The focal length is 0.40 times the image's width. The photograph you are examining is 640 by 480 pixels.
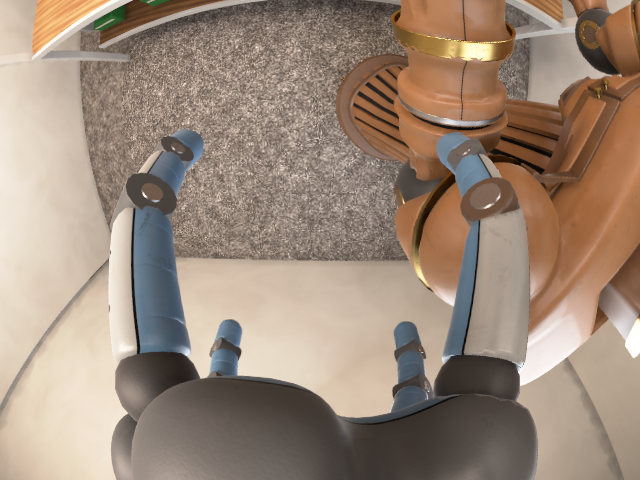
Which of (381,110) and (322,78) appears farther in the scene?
(322,78)

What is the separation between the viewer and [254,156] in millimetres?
1567

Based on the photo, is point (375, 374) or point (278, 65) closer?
point (375, 374)

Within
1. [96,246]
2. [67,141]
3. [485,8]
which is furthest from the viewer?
[96,246]

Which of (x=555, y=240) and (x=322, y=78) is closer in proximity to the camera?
(x=555, y=240)

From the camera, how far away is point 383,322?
142.7cm

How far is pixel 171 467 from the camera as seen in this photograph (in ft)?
0.059

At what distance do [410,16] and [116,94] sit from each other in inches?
85.39

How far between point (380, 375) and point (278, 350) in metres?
0.545

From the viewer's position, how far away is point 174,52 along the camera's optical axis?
116.2 centimetres

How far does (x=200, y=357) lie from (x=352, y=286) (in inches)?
42.30

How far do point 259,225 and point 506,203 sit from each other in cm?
183.3

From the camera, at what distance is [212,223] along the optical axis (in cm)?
181.4

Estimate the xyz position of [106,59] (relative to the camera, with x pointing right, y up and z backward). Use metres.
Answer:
(-1.371, 1.159, -0.914)

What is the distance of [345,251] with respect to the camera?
6.360ft

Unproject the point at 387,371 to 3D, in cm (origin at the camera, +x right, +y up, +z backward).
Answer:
(34.0, -66.2, -113.3)

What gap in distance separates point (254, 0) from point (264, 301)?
172.9cm

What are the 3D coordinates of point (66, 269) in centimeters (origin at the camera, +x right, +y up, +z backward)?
(-199.8, -23.3, -128.0)

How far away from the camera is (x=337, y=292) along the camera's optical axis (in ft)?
5.459

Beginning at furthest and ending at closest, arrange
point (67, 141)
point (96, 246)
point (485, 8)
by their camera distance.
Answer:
point (96, 246) → point (67, 141) → point (485, 8)

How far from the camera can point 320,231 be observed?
1.851m

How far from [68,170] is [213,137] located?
1314mm

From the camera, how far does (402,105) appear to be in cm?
19.4
